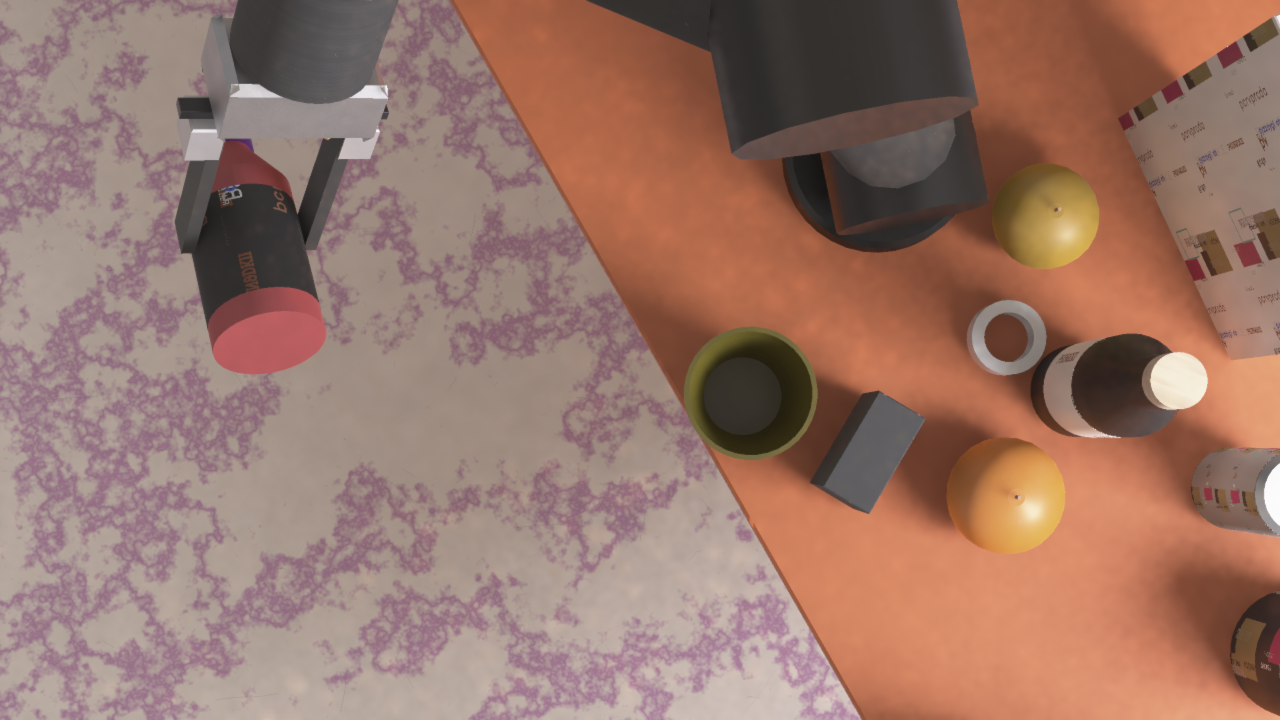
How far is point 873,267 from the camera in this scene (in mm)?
1224

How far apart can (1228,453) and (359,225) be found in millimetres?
1194

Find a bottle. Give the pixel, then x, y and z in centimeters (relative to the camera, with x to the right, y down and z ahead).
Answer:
(255, 268), at (-19.8, -4.7, 96.9)

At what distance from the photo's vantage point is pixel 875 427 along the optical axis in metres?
1.13

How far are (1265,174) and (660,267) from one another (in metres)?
0.39

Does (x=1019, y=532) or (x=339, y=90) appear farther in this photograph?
(x=1019, y=532)

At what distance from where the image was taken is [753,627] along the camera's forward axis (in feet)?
6.94

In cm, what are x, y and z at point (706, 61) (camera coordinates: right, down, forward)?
(4.3, -19.5, 122.9)

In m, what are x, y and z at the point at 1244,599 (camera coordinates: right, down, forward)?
(0.391, 0.155, 1.216)

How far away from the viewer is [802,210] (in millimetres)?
1205

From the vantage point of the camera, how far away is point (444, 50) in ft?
7.02

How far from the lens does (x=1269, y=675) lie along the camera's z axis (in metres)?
1.13

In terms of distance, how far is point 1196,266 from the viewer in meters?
1.21

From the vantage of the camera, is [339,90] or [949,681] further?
[949,681]

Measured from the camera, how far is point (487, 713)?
2111 mm

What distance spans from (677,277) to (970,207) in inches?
7.89

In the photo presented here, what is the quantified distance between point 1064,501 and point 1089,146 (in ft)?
0.78

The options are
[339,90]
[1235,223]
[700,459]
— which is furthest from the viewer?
[700,459]
